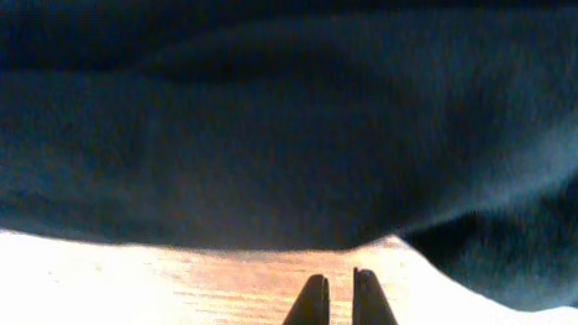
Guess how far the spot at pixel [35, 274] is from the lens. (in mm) 140
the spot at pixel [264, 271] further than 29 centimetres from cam no
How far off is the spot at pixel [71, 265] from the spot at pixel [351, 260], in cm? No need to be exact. 9
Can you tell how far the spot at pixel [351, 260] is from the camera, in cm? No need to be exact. 11
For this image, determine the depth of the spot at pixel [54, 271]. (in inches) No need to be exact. 5
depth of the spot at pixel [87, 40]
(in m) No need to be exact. 0.10
